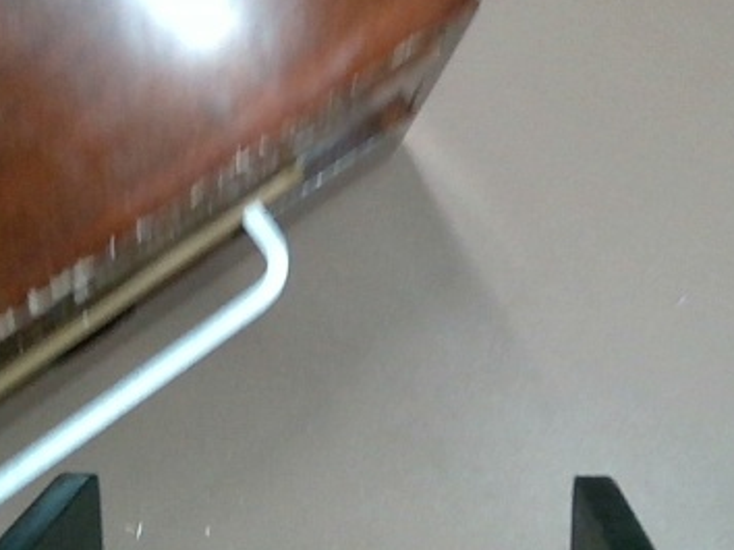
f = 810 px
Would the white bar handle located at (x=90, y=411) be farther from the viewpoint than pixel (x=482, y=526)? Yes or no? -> No
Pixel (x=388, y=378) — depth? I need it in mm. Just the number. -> 440
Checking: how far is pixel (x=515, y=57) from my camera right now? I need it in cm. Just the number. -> 45.5
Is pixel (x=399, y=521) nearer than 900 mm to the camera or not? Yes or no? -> Yes
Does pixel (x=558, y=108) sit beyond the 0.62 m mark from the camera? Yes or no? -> No
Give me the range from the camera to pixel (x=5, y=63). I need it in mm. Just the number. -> 224
